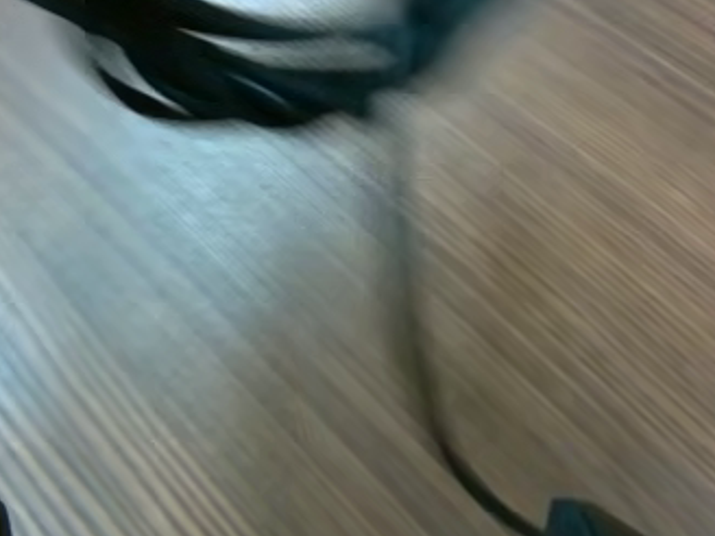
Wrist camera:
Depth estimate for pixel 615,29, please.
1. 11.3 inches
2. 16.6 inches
1
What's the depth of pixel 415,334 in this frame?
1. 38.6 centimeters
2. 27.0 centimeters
2
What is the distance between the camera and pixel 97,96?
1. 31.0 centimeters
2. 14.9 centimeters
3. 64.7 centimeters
1
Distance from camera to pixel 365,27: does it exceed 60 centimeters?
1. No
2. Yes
1
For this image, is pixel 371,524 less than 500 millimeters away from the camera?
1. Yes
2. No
1
